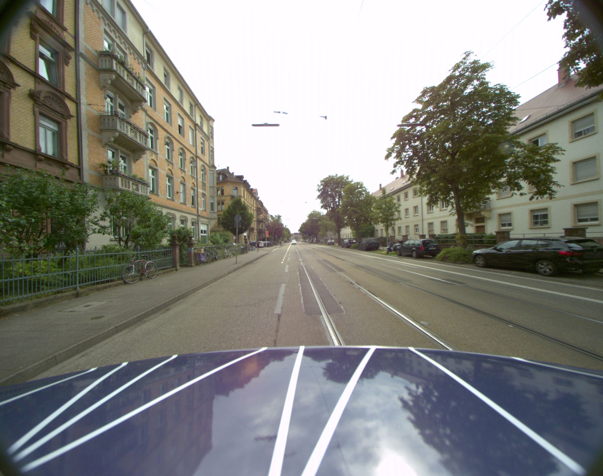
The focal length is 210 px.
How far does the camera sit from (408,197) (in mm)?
36551

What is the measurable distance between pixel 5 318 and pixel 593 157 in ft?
92.0

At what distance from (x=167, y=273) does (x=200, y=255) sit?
2971mm

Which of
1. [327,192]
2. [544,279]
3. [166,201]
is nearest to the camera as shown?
[544,279]

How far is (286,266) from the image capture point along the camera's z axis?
13.8 metres

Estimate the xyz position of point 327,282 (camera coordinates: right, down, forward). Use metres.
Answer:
(0.99, 1.72, 8.53)

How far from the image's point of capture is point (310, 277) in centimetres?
994

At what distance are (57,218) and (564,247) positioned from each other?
17.6m

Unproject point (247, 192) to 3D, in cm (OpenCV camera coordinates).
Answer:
(-1478, -1285, 5717)

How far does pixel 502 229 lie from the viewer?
2044 cm

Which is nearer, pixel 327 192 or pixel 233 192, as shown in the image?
pixel 327 192

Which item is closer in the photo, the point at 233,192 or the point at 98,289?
the point at 98,289

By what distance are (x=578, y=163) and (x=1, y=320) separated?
28.4 metres

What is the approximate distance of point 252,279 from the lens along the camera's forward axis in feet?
31.5

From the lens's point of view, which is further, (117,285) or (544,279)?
(544,279)

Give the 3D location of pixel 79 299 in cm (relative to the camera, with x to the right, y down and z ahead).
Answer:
(-615, 162, 583)

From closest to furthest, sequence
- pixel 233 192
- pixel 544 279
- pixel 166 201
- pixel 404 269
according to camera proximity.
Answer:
pixel 544 279 < pixel 404 269 < pixel 166 201 < pixel 233 192

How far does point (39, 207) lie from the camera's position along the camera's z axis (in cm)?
725

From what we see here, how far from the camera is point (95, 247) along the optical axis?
1278 centimetres

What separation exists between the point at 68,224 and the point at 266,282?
6.67m

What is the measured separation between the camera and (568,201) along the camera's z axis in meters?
15.4

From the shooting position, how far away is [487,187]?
12960 mm

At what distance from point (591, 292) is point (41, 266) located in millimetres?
16301
